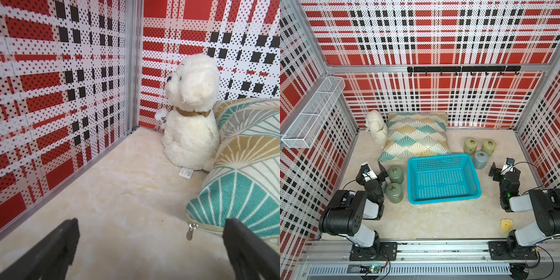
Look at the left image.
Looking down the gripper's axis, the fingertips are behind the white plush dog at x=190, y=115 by 25.6 cm.
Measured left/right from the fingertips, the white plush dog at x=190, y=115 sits 8.6 cm to the right.
